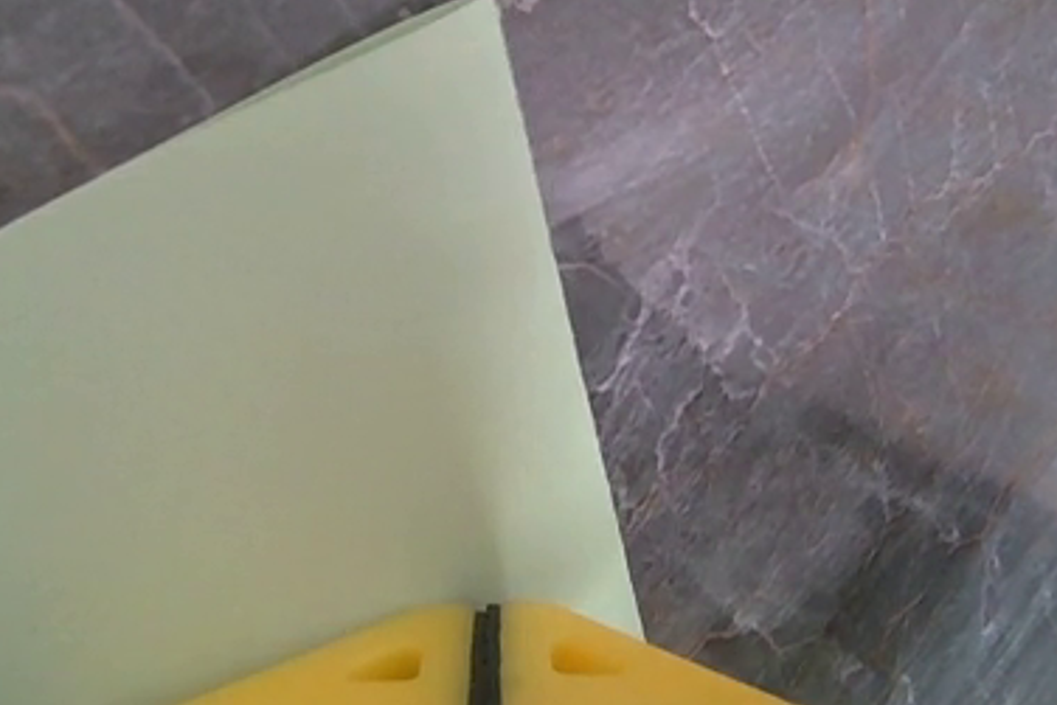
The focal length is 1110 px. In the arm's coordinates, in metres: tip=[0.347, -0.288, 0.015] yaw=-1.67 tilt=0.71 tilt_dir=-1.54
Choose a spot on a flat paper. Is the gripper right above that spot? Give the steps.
Flat paper: pixel (144, 470)
Going straight down, the gripper lands at: (470, 647)
Offset right in the image ~ -0.027 m
Offset up in the image ~ 0.029 m
Image right, in the arm's axes = (cos(yaw), sin(yaw)) = (cos(-1.67), sin(-1.67)) = (-0.099, -0.995)
Image up, in the arm's axes = (-sin(yaw), cos(yaw)) = (0.995, -0.099)
Move = offset right * image right + offset up * image up = -0.027 * (-0.099, -0.995) + 0.029 * (0.995, -0.099) = (0.032, 0.024) m
Target = tip + move = (0.347, -0.288) + (0.032, 0.024) = (0.379, -0.264) m
Distance to move = sqrt(0.032**2 + 0.024**2) = 0.040 m
Lined up (within 0.02 m)? 0.040 >= 0.02, so no
